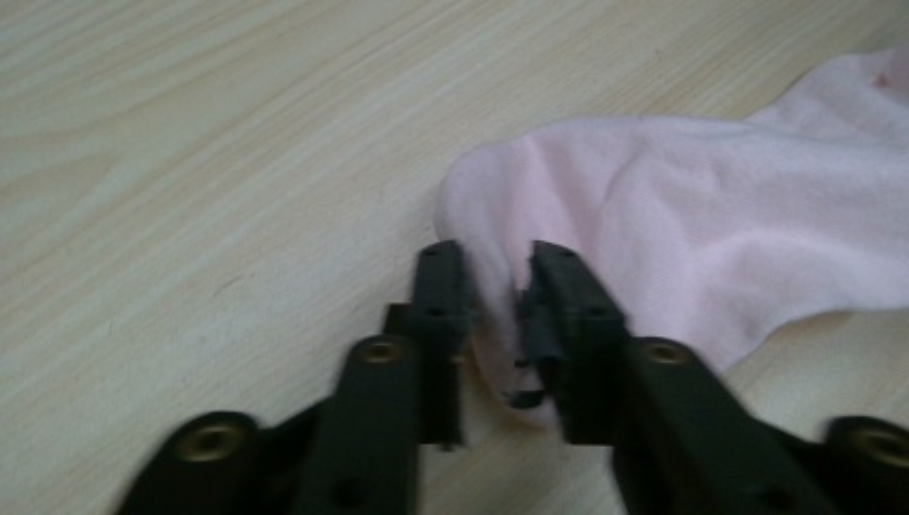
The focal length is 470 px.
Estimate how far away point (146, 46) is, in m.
0.159
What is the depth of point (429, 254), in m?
0.098
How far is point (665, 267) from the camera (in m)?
0.104
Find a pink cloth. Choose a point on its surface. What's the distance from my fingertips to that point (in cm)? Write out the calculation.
Where the fingertips would meet: at (494, 288), depth ≈ 11.4 cm
Pink cloth: at (734, 219), depth ≈ 11.0 cm
Forward = object depth − fingertip depth = 11.0 − 11.4 = -0.4 cm
Right of the fingertips ≈ 5.7 cm
Down from the fingertips ≈ -1.6 cm
Distance = √(forward² + right² + down²) = √((-0.4)² + 5.7² + (-1.6)²) = 5.9 cm
